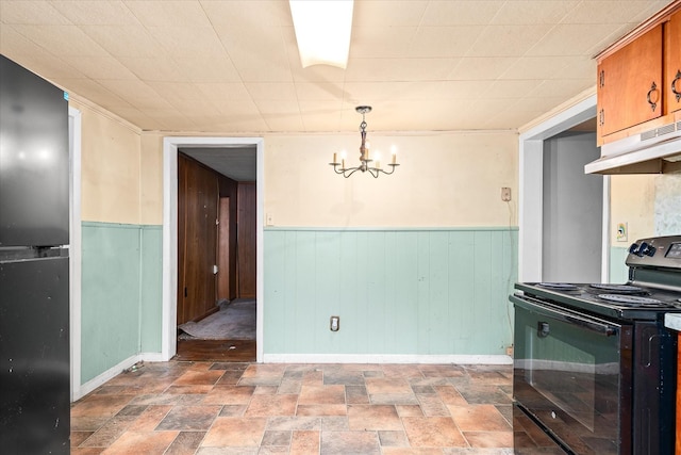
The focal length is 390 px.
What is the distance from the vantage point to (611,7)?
1628mm

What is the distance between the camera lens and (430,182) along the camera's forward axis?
11.7 ft

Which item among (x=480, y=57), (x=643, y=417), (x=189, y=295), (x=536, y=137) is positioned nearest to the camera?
(x=643, y=417)

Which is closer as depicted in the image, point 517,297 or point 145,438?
point 517,297

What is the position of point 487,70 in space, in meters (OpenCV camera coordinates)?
(0.85, -0.91, 2.26)

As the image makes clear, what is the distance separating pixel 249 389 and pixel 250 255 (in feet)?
14.8

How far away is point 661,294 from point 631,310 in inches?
22.1

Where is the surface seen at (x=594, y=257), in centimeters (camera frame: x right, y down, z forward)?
(224, 26, 345)

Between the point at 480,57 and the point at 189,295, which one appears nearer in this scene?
the point at 480,57

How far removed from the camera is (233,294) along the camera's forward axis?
707 cm

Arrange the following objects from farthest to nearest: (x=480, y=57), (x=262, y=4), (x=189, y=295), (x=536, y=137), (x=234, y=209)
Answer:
(x=234, y=209) → (x=189, y=295) → (x=536, y=137) → (x=480, y=57) → (x=262, y=4)

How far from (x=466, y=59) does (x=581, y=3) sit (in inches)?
23.6

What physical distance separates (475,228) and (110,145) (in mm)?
3173

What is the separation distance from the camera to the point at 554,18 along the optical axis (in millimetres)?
1716

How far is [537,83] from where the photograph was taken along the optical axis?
2.45 m

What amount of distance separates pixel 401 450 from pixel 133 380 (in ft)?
7.19

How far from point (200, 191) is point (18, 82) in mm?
4431

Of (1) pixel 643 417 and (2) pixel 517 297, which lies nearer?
(1) pixel 643 417

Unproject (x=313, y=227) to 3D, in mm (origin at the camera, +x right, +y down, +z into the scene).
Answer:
(-249, 0, 3576)

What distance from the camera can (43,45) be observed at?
6.42 ft

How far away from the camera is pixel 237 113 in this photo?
9.98ft

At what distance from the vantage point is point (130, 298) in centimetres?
342

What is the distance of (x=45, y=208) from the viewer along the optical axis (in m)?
1.07
